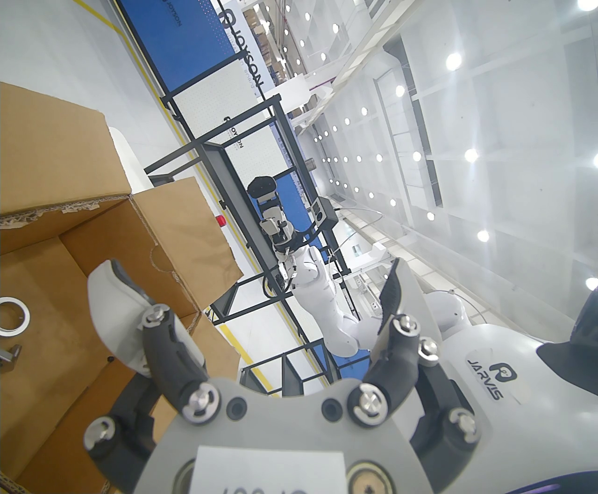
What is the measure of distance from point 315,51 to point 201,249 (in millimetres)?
6507

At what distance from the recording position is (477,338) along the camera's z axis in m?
0.39

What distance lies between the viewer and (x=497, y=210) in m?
3.92

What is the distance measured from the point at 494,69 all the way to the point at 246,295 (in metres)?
4.84

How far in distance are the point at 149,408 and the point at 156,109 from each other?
3104 mm

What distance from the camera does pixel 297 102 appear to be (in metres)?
4.61

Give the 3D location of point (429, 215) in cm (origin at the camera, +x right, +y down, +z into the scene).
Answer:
(346.6, -85.7, 529.7)

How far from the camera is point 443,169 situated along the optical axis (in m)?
4.50

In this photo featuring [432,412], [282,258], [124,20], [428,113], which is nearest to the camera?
[432,412]

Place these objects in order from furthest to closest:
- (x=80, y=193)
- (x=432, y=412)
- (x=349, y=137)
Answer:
(x=349, y=137) > (x=80, y=193) > (x=432, y=412)

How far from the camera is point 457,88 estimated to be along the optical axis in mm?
3568

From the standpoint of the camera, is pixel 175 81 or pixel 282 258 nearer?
pixel 282 258

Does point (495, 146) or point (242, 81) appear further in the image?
point (495, 146)

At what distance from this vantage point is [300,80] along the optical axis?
442.1 cm

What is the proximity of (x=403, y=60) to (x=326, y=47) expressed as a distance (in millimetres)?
1715

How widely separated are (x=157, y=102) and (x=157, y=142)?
0.75 metres

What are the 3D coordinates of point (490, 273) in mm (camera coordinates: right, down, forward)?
(4267, 466, 4460)

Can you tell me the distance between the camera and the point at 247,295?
2.70 m

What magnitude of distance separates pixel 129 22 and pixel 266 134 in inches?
78.85

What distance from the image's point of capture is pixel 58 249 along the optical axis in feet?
1.13

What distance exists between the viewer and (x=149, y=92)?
2346mm

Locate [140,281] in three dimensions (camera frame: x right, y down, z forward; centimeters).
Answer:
(-24.9, 5.2, 37.7)

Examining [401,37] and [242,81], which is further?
[401,37]
